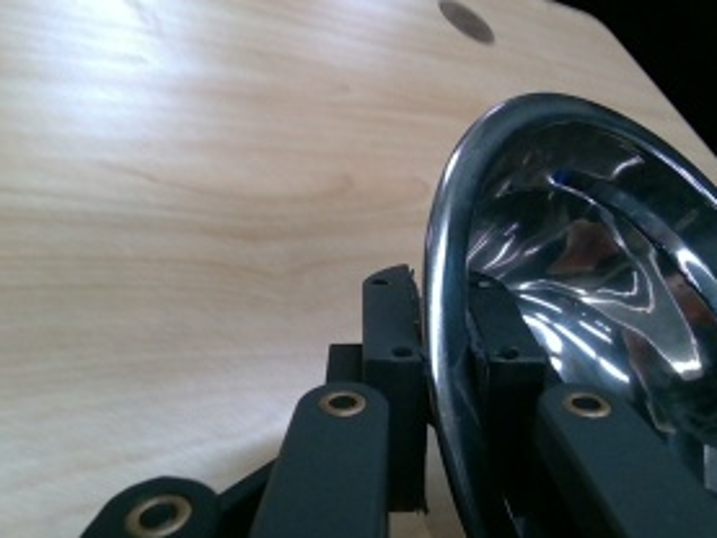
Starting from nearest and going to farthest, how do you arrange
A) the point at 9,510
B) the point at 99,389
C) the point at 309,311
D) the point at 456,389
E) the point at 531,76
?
the point at 456,389, the point at 9,510, the point at 99,389, the point at 309,311, the point at 531,76

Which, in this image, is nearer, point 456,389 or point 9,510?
point 456,389

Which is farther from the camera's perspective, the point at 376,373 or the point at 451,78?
the point at 451,78

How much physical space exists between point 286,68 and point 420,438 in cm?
22.8

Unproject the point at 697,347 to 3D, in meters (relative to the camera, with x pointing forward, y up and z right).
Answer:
(0.168, -0.024, 0.105)

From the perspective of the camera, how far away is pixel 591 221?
17.0 centimetres

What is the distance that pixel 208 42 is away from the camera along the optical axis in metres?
0.25

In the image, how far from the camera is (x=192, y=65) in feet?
0.79

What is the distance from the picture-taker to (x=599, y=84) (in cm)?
46.3

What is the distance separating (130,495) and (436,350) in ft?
0.14

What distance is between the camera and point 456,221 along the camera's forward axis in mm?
92

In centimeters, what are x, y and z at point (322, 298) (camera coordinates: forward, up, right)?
(19.9, -1.1, -1.2)

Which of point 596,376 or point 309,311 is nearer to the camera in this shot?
point 596,376

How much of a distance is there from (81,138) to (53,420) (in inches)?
3.88

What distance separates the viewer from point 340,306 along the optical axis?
20.1 cm

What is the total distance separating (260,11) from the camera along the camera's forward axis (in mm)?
289

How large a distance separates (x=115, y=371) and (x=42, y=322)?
23 millimetres

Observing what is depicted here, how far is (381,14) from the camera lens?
0.35 m

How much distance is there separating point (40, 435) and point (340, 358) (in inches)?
3.47

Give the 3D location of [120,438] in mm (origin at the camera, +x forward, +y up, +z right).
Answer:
(143, -43, -60)

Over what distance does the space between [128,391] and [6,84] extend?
0.12 meters

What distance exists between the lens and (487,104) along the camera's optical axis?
34.6cm

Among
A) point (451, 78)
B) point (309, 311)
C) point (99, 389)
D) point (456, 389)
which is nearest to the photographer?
point (456, 389)
